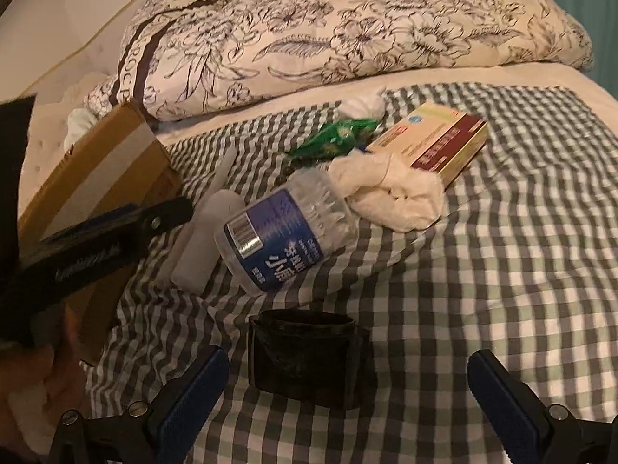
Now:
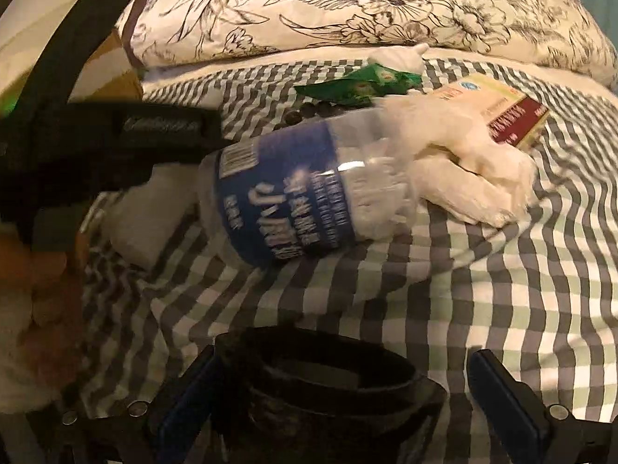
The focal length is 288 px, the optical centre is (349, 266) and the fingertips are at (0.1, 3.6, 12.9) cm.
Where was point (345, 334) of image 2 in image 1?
[326, 310]
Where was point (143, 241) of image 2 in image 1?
[193, 276]
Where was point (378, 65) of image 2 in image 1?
[343, 119]
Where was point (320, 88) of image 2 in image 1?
[301, 148]
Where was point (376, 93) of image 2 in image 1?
[337, 149]
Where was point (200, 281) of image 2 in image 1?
[236, 293]
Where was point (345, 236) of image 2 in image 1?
[318, 255]
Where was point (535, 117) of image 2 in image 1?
[469, 134]
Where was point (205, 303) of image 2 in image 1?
[241, 304]
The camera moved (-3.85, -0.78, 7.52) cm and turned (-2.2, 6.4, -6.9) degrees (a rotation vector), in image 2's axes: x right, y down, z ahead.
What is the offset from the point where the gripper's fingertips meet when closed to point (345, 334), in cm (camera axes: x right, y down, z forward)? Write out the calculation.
Match in image 1: (326, 310)
Lens distortion: small
Without the rotation = (326, 310) rotated by (2.2, -6.4, 6.9) degrees = (289, 294)
Parallax in x = 289 - 345 = -56 px
Pixels from centre = 289 - 349 = -60 px
Depth = (focal length * move right - pixels from centre * move ahead) / parallax = (288 * (-3.85) - (-60) * 7.52) / (-56) = (-1108.8 - (-451.2)) / (-56) = -657.6 / (-56) = 11.7 cm
Right of the camera = (x - centre x) * depth / focal length = (345 - 349) * 11.7 / 288 = -0.2 cm
Down from the camera = (y - centre y) * depth / focal length = (334 - 266) * 11.7 / 288 = 2.8 cm
Offset = (right, down, depth) - fingertips = (-0.2, 2.8, 11.7) - (0.1, 3.6, 12.9) = (-0.3, -0.8, -1.2) cm
Would closing now pinch that exact spot? maybe
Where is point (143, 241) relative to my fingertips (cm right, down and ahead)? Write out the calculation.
Match in image 1: (193, 276)
Lens distortion: too large to triangulate
Depth ~ 13.1 cm
Right of the camera ~ -11.6 cm
Down from the camera ~ -1.4 cm
Offset = (right, down, depth) - fingertips = (-11.6, -1.4, 13.1) - (0.1, 3.6, 12.9) = (-11.7, -5.0, 0.2) cm
Would closing now pinch that exact spot? no
